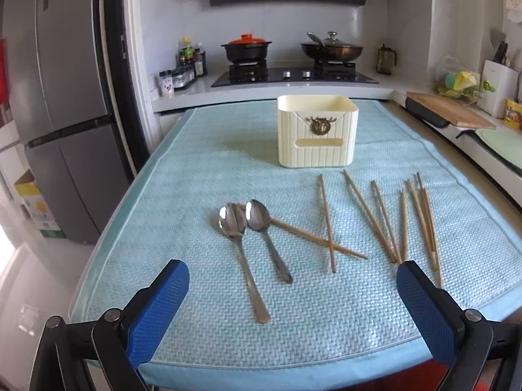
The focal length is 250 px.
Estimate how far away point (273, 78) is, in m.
1.031
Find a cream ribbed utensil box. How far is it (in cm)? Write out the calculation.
Location: (317, 126)
Edge pixels: (278, 131), (355, 131)
Apparent size = 355 - 278 = 77 px
Physical size ≈ 15.8 cm
Distance from the camera = focal length × physical size / apparent size = 250 × 15.8 / 77 = 51.3 cm
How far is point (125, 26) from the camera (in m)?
0.598
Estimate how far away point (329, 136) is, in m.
0.482
